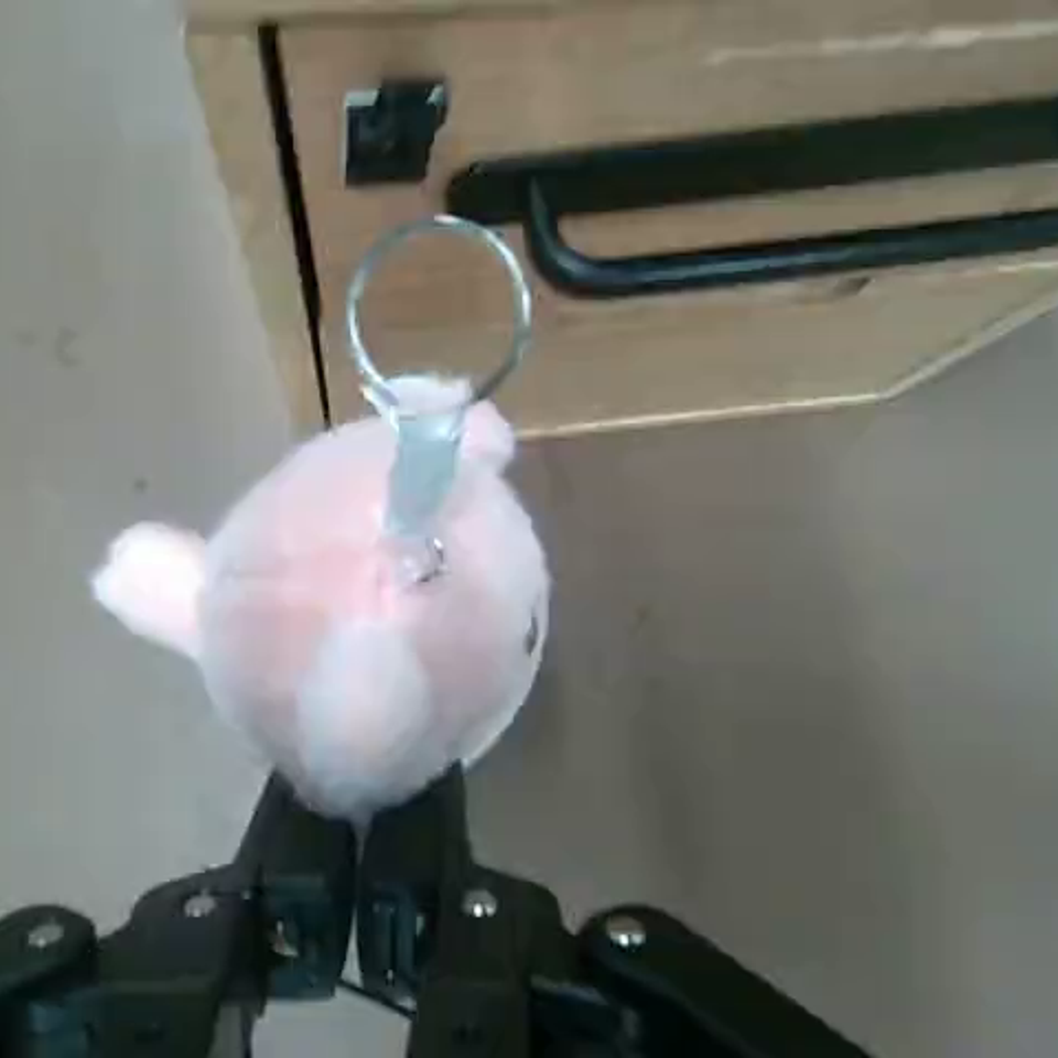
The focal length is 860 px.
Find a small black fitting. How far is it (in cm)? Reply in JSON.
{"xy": [393, 137], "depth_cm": 19.6}
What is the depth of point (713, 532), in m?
0.473
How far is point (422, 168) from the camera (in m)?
0.209
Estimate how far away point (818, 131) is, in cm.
22.4
